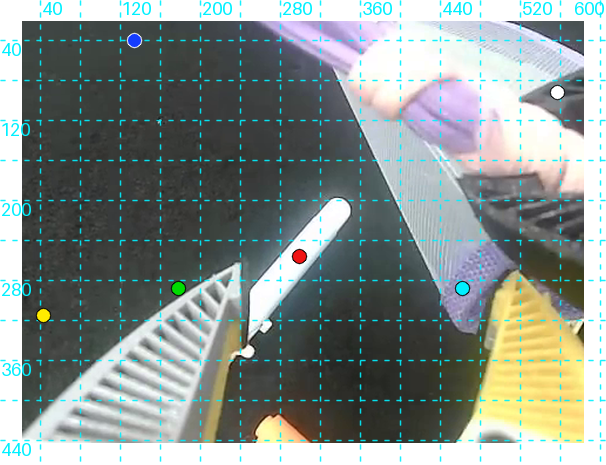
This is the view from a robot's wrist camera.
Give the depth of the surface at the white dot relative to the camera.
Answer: 11.2 centimeters
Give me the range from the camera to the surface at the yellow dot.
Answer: 22.3 centimeters
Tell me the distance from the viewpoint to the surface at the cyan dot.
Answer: 13.8 centimeters
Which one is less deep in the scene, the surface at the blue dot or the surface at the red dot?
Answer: the surface at the red dot
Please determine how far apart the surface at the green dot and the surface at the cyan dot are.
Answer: 13.1 centimeters
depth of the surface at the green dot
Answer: 22.9 centimeters
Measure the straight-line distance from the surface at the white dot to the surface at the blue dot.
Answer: 29.0 centimeters
